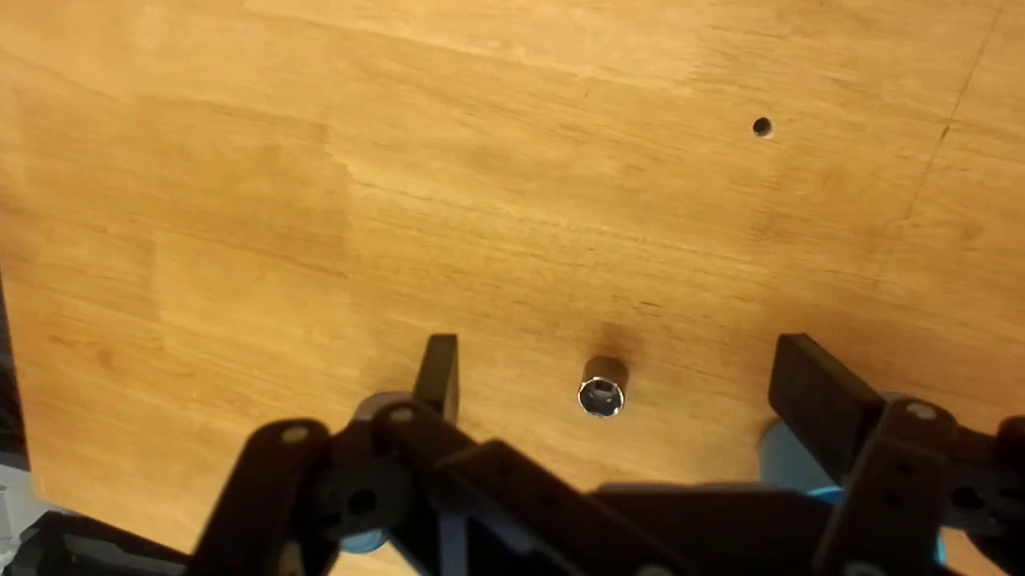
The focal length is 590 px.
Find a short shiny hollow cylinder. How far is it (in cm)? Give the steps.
Pixel: (606, 374)
Edges: (597, 416), (609, 357)
Span in pixels = √((609 - 597)² + (416 - 357)²) = 60 px
Actual span ≈ 3.7 cm
Depth = focal length × actual span / span in pixels = 590 × 3.7 / 60 = 36.4 cm
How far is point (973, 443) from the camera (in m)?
0.12
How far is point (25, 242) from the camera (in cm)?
45.0
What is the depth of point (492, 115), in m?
0.33
